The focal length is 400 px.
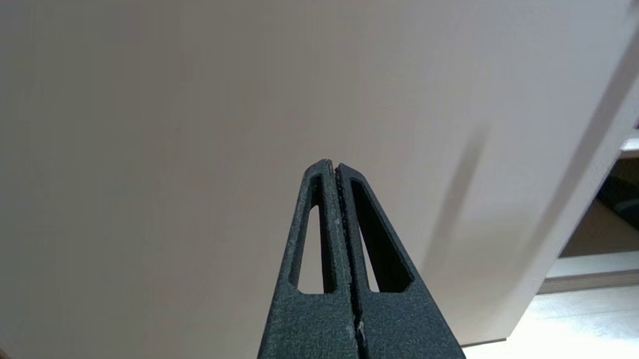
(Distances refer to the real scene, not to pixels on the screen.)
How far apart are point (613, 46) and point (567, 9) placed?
0.286 feet

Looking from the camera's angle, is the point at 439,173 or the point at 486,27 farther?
the point at 439,173

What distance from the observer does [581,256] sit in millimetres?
975

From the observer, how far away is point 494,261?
669 millimetres

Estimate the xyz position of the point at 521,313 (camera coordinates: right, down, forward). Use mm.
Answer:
(395, 265, 797)

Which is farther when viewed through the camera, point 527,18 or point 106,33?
point 527,18

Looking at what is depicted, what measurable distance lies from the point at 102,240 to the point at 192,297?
0.16m

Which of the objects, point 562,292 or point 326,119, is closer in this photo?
point 326,119

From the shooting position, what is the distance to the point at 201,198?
0.47 meters

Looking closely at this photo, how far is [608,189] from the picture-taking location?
1.10 meters

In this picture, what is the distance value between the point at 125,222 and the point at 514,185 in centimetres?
51.9

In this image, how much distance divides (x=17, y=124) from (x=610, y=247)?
120.1 cm

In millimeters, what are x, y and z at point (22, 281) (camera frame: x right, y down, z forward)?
(-401, 137, 502)

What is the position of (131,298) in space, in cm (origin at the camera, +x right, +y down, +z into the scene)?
(-28.0, 17.6, 56.2)

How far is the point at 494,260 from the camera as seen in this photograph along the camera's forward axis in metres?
0.67

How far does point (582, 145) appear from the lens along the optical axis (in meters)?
0.54

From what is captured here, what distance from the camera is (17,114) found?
14.60 inches

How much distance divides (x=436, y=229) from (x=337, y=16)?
34.6 centimetres

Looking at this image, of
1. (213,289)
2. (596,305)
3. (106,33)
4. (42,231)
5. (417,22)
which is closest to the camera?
(106,33)

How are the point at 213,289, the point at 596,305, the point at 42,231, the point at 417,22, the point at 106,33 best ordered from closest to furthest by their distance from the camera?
the point at 106,33, the point at 417,22, the point at 42,231, the point at 213,289, the point at 596,305

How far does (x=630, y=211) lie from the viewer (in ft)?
3.41

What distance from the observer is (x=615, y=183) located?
1115 mm

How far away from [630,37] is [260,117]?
41.5 cm
